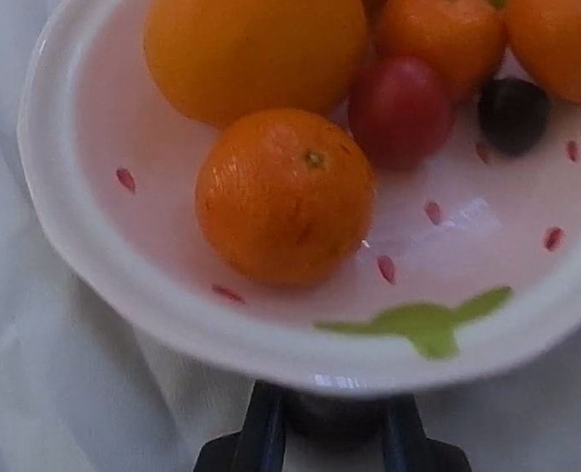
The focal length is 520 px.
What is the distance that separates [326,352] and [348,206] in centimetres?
3.3

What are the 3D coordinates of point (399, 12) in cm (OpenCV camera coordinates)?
(3.2, -6.8, 14.6)

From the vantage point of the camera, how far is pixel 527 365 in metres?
0.125

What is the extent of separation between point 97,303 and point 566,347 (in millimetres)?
124

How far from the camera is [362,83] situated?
139mm

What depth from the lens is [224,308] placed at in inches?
4.63

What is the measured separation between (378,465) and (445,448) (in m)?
0.033

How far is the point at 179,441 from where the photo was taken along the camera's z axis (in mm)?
118

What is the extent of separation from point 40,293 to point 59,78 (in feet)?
0.212

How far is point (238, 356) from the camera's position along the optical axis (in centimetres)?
10.4

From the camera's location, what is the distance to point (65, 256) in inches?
4.43

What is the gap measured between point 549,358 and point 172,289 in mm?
99

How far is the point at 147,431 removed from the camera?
4.60 inches

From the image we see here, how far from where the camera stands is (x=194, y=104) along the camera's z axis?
13.6cm

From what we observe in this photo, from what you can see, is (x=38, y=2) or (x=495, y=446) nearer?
(x=495, y=446)

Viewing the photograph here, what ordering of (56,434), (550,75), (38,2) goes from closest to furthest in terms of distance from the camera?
(56,434), (550,75), (38,2)

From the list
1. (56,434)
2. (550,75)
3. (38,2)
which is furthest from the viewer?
(38,2)

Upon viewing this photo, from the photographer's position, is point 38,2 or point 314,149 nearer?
point 314,149

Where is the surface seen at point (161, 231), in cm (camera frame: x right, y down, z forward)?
(-3.5, -0.1, 13.7)

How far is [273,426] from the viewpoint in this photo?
0.327 feet

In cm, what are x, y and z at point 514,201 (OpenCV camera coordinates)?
(6.8, -1.1, 15.0)

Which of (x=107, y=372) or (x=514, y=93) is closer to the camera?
(x=107, y=372)
